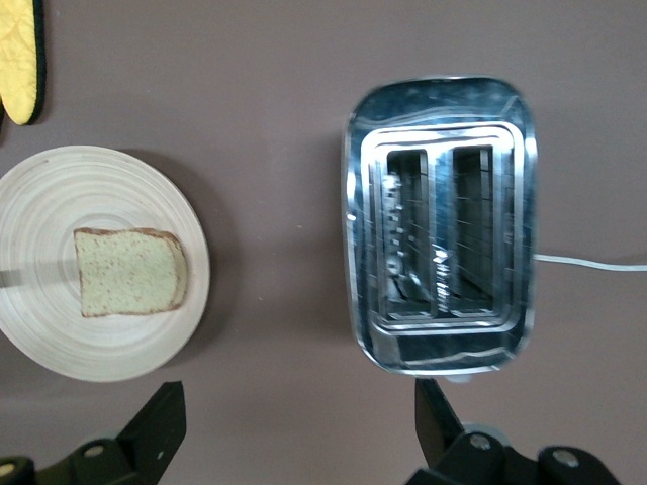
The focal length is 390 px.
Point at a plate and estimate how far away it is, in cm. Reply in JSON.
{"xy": [64, 189], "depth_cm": 49.3}
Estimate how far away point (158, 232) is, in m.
0.496
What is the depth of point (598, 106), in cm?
46.6
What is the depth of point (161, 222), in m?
0.497
